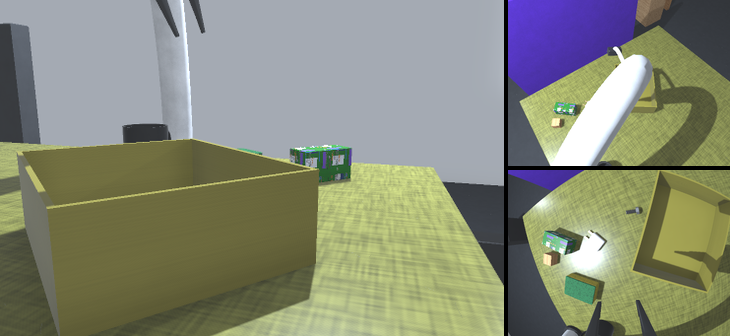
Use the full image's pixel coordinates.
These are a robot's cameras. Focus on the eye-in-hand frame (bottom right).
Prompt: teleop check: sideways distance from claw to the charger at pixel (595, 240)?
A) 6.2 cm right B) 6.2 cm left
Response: B

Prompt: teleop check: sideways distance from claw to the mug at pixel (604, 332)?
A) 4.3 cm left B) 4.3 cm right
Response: A

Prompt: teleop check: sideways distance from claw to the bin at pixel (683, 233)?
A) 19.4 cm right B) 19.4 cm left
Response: A

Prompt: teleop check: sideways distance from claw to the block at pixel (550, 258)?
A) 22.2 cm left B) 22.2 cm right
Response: A

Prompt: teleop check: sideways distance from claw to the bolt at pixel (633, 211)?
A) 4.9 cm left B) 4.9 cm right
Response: B

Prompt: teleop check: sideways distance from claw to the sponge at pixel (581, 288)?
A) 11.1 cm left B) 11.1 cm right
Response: A

